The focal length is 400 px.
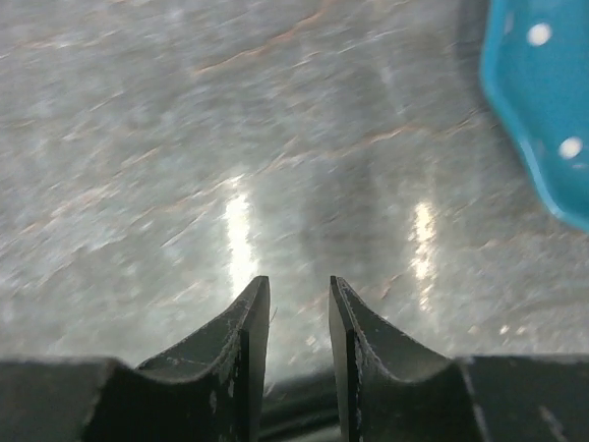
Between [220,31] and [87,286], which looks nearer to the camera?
[220,31]

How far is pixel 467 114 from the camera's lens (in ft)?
0.524

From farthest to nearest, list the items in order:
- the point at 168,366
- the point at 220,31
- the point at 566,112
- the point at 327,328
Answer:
the point at 327,328, the point at 220,31, the point at 566,112, the point at 168,366

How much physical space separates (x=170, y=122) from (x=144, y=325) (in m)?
0.103

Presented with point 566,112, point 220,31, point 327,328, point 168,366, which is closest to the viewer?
point 168,366

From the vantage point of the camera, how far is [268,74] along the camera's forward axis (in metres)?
0.168

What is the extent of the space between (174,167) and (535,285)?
17.0cm

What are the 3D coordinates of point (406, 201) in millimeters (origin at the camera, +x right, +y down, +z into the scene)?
(48, -9, 171)

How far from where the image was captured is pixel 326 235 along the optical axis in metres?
0.180

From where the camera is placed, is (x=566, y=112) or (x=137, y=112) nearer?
(x=566, y=112)

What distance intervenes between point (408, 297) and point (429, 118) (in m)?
0.079

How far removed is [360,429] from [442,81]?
137mm

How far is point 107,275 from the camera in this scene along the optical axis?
202 mm

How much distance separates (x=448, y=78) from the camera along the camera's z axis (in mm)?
158

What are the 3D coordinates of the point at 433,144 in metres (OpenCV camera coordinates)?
(0.058, -0.032, 0.164)

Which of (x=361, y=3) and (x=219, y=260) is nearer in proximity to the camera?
(x=361, y=3)

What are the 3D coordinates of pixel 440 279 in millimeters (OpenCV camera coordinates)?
(66, 26, 176)

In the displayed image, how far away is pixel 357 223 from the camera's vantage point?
0.579 feet

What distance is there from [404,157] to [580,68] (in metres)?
0.068

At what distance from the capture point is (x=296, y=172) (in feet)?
0.577

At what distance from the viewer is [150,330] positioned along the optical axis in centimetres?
20.5

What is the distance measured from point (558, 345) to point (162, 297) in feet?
0.620

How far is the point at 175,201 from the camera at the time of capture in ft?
0.615
